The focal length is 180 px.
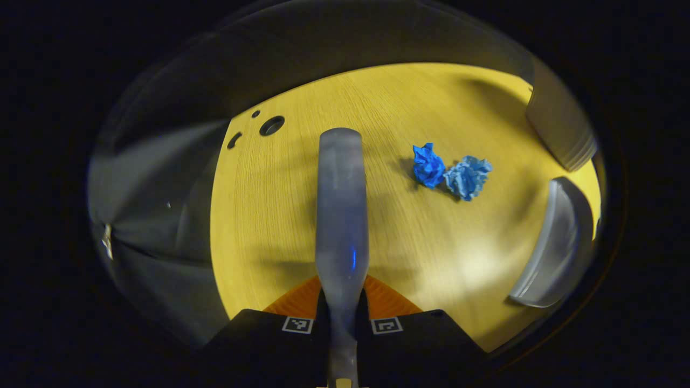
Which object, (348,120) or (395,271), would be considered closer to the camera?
(395,271)

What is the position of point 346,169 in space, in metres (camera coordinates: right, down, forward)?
(0.001, -0.022, 0.120)

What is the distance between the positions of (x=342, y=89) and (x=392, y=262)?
13.67 inches

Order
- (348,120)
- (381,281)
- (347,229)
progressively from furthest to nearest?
(348,120) > (381,281) > (347,229)

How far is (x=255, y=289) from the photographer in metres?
0.165

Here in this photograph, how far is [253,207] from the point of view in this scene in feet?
0.695

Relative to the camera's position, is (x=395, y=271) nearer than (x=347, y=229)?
No

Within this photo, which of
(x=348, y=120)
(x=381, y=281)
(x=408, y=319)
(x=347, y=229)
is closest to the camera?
(x=408, y=319)

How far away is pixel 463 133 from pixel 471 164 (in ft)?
0.239

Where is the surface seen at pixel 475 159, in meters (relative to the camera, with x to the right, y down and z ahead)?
(0.149, -0.048, 0.151)

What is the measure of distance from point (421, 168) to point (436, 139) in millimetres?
70

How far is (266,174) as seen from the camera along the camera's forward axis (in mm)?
232

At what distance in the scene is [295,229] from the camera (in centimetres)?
18.8

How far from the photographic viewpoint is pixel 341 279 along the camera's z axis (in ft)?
0.319

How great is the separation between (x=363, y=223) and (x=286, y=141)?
210 millimetres

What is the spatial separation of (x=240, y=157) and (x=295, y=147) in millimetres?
120

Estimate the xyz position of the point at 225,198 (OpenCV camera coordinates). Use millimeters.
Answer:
(-197, 1, 236)

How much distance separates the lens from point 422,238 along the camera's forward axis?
0.502ft

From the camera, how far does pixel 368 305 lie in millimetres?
88

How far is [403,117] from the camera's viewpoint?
8.54 inches

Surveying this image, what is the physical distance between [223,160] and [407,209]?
34.2 centimetres

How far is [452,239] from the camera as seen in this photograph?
144 millimetres

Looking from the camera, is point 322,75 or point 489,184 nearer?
point 489,184
